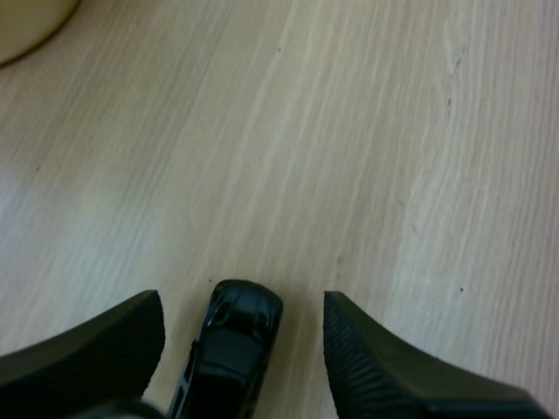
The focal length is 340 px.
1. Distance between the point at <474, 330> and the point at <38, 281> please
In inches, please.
7.0 inches
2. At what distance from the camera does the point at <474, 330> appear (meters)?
0.138 meters
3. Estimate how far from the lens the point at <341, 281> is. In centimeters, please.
14.0 centimeters
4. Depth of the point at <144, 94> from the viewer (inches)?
6.1 inches
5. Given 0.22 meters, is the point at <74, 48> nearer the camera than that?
Yes
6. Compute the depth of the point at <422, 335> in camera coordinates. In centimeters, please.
13.7 centimeters
